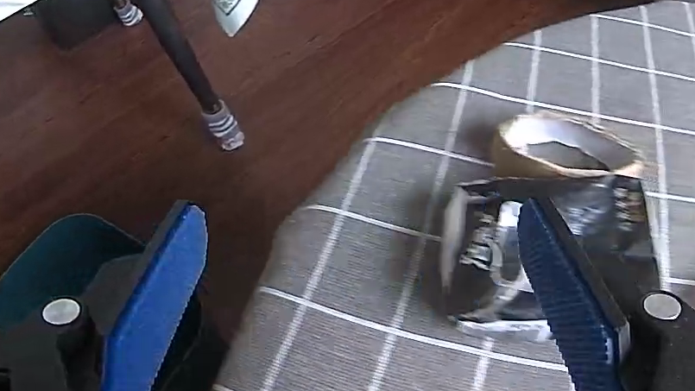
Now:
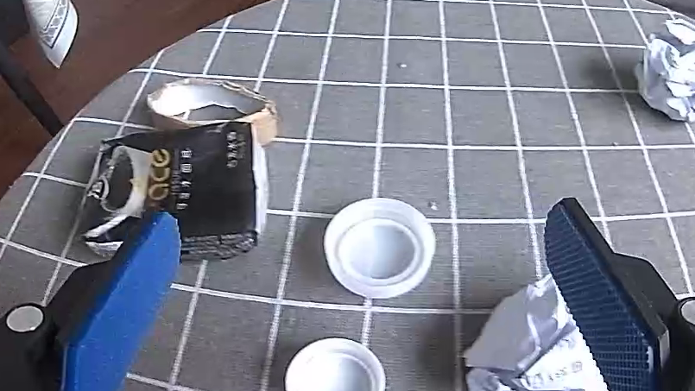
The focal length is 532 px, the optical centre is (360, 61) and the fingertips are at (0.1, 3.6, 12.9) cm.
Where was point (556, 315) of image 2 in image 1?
out of view
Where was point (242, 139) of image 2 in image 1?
[633, 198]
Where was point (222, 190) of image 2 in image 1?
[620, 256]
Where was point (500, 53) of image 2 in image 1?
out of view
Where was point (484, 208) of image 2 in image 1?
out of view
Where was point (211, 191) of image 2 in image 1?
[608, 257]
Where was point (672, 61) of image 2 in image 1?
out of view
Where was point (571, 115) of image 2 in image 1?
out of view
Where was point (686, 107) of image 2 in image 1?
out of view
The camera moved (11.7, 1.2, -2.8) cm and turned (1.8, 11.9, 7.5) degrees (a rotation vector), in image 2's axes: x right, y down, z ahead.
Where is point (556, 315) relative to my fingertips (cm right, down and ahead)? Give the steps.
Same point in image 1: out of view, so can't triangulate
Depth ~ 14.0 cm
Right of the camera ~ 6.0 cm
Down from the camera ~ 7.7 cm
From the fingertips = (right, down, depth) - fingertips = (6.0, 7.7, 14.0) - (0.1, 3.6, 12.9) = (5.9, 4.1, 1.1) cm
Between the fingers? no
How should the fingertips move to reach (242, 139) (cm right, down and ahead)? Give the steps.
Same point in image 1: (633, 198)
Lens distortion: too large to triangulate
Depth ~ 21.3 cm
Right of the camera = (x - centre x) * depth / focal length = (242 - 360) * 21.3 / 532 = -4.7 cm
Down from the camera = (y - centre y) * depth / focal length = (139 - 61) * 21.3 / 532 = 3.1 cm
From the fingertips = (right, down, depth) - fingertips = (-4.7, 3.1, 21.3) - (0.1, 3.6, 12.9) = (-4.8, -0.5, 8.4) cm
Between the fingers? no
